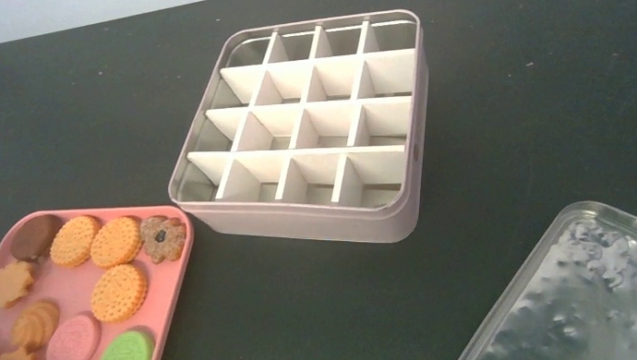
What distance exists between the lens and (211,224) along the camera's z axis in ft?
1.068

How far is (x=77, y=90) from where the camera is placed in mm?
525

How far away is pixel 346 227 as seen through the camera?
275mm

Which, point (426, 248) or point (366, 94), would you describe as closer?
point (426, 248)

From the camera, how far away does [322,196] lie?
31.5 centimetres

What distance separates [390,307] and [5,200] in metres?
0.445

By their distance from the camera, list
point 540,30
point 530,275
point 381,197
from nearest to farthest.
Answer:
point 530,275 → point 381,197 → point 540,30

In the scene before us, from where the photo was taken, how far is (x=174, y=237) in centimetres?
34.2

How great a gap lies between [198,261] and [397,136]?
7.61 inches

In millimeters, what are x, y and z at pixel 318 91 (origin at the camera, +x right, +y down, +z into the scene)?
(1, -76, 346)

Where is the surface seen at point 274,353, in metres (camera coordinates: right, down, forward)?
(-0.030, 0.120, 0.279)

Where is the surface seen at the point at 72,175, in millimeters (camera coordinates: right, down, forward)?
(-265, -5, 442)

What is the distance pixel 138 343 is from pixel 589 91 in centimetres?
39.2

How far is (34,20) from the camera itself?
63.4 cm

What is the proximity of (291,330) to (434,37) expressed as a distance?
287 millimetres

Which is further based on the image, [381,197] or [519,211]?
[381,197]

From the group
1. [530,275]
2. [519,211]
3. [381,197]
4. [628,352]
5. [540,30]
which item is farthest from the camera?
[540,30]

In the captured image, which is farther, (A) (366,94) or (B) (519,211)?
(A) (366,94)

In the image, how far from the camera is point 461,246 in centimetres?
27.1

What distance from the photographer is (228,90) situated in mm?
375

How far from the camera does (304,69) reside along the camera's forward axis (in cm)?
34.1

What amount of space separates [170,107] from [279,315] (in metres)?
0.270

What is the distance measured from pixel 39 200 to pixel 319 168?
334mm
